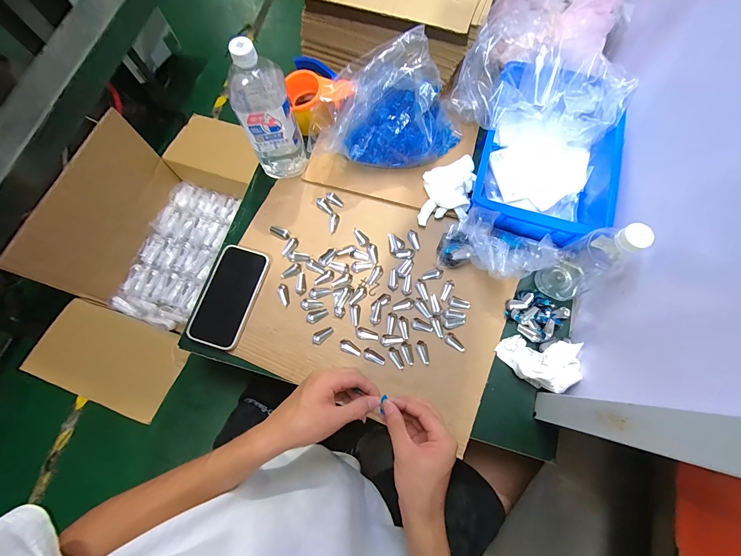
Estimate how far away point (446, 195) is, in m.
0.560
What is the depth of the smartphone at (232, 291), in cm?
53.9
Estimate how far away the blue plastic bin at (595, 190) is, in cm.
56.0
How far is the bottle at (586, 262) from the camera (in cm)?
46.9
